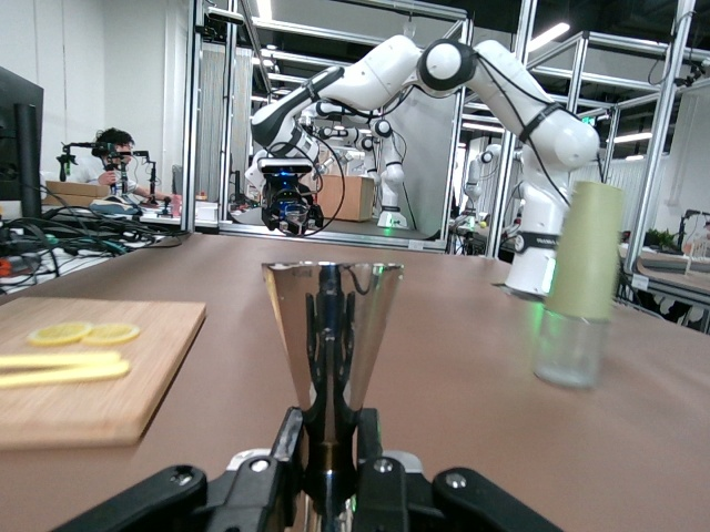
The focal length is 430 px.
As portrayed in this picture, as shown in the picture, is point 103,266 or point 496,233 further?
point 496,233

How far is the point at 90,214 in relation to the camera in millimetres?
1280

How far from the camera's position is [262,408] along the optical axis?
38.1 centimetres

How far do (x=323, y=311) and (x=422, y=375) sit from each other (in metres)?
0.398

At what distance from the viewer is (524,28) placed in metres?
1.575

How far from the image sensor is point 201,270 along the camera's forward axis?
934 mm

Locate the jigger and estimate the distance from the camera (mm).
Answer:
(334, 326), 117 mm

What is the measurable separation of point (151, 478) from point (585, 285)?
1.565 ft

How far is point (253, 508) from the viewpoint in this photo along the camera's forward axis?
9.3 cm

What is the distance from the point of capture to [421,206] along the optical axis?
284.6 cm

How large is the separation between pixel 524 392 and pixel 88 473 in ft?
1.331

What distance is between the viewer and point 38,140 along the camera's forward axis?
1.057m

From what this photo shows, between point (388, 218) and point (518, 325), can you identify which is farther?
point (388, 218)

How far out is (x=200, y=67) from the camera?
1.476 meters

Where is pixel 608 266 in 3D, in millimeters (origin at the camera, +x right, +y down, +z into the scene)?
(274, -5, 469)

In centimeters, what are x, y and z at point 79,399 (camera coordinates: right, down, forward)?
(-22.3, 10.3, 33.9)

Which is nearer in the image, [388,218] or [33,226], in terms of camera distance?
[33,226]
